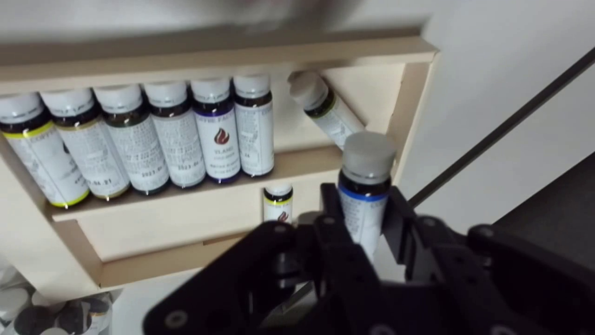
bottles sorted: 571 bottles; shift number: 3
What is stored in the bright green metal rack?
The rack isn't green metal; it's pale and looks wooden.
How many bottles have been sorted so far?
571 bottles
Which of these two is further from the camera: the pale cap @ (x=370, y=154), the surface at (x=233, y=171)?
The surface at (x=233, y=171) is more distant.
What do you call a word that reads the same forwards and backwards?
A palindrome
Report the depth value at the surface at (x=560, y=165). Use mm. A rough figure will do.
The surface at (x=560, y=165) sits about 403 mm away.
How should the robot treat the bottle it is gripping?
Hold it firmly but gently, and keep it upright in case the cap is loose.
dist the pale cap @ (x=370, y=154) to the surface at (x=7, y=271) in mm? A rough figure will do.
It's about 291 mm.
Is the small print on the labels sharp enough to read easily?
No, the image is soft and low in detail, so most of the small print is hard to read.
